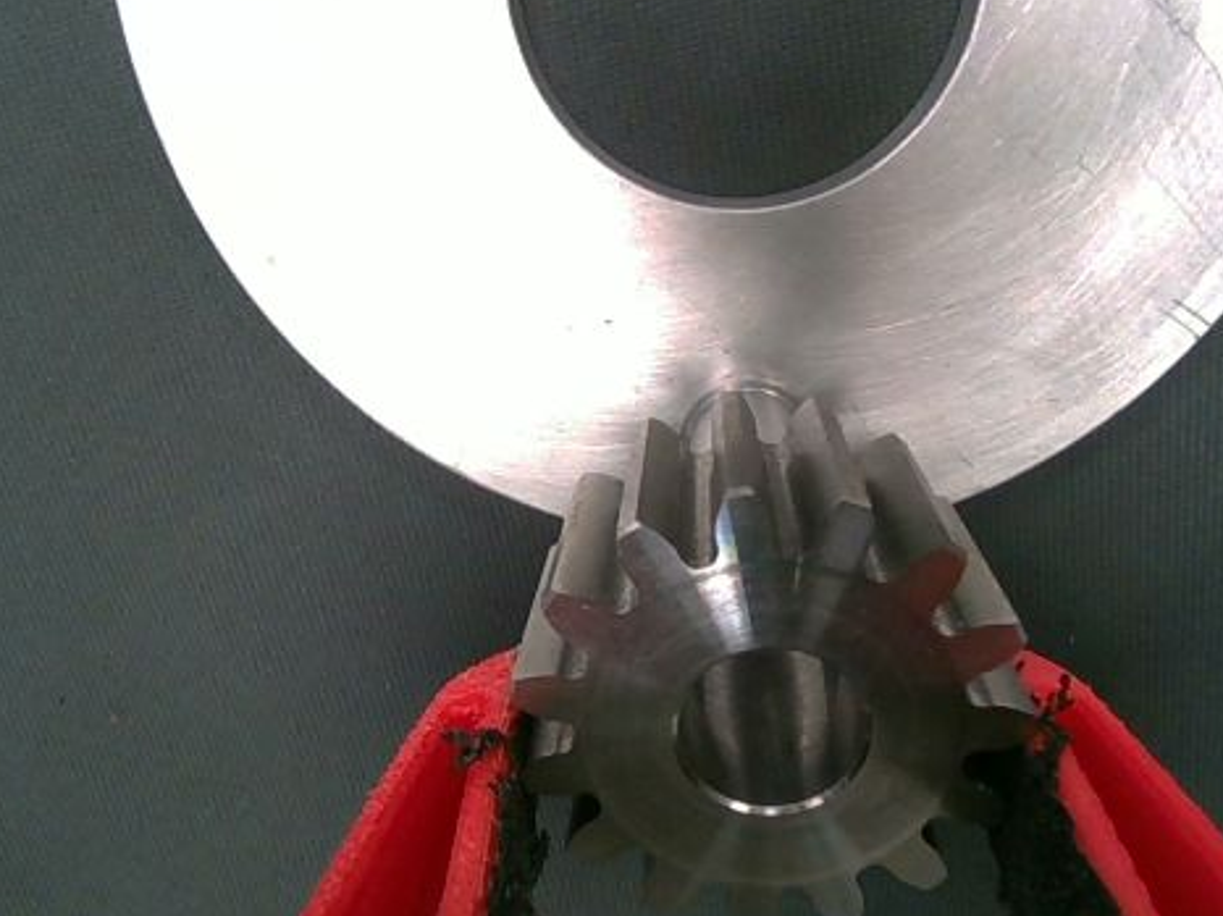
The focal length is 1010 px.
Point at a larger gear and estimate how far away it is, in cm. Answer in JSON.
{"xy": [770, 644], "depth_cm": 7.6}
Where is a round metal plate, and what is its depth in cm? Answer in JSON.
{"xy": [1137, 116], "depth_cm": 11.0}
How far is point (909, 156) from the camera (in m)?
0.113
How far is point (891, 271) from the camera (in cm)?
11.7
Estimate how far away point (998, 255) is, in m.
0.116
